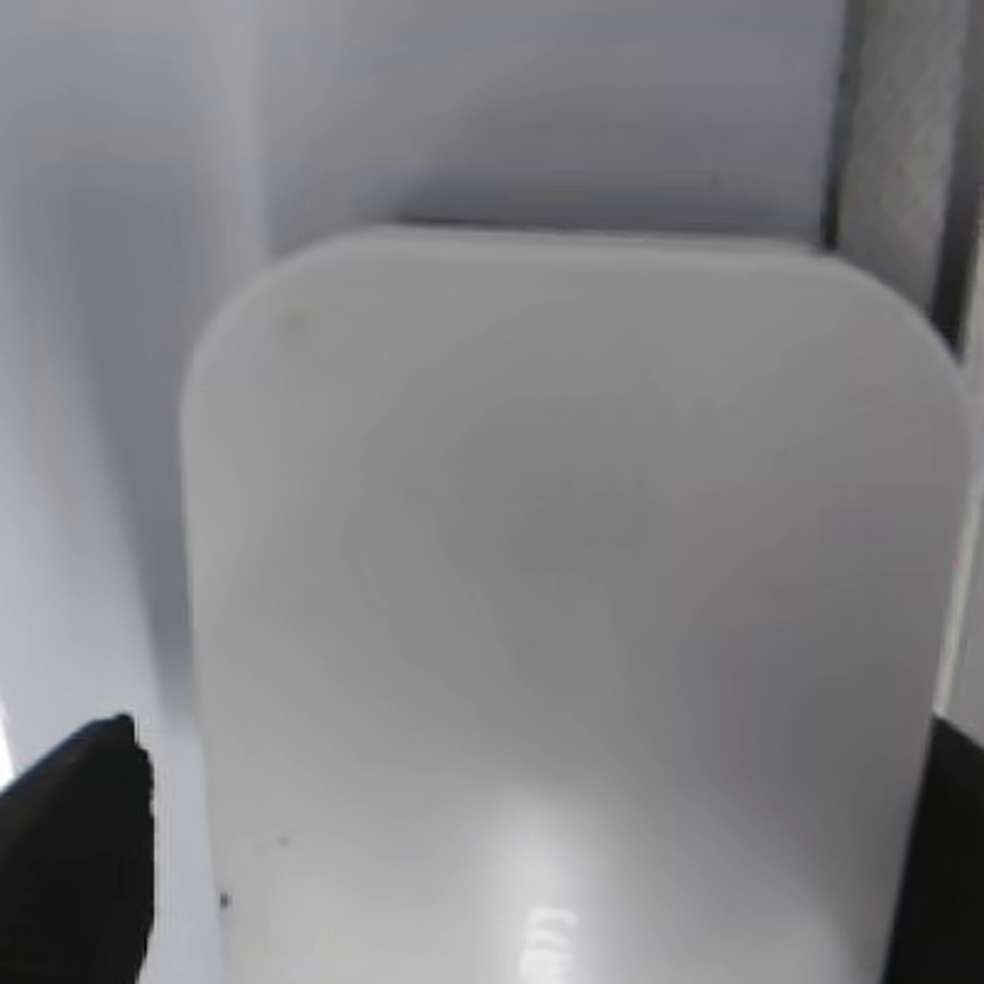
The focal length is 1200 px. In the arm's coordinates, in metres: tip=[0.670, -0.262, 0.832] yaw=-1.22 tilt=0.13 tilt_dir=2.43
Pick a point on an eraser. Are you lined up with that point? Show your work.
Eraser: pixel (569, 664)
Spot straight below the gripper: (500, 794)
Error right in the picture ≈ 0.007 m
Error up in the picture ≈ 0.024 m
Picture right, in the arm's axes = (cos(yaw), sin(yaw)) = (cos(-1.22), sin(-1.22)) = (0.344, -0.939)
Picture up, in the arm's axes = (-sin(yaw), cos(yaw)) = (0.939, 0.344)
Move = error right × picture right + error up × picture up = 0.007 × (0.344, -0.939) + 0.024 × (0.939, 0.344) = (0.025, 0.002) m
New position = tip + move = (0.670, -0.262) + (0.025, 0.002) = (0.695, -0.260) m
Length of the move = √(0.025² + 0.002²) = 0.025 m
Lined up (within 0.02 m)? 0.025 ≥ 0.02, so no
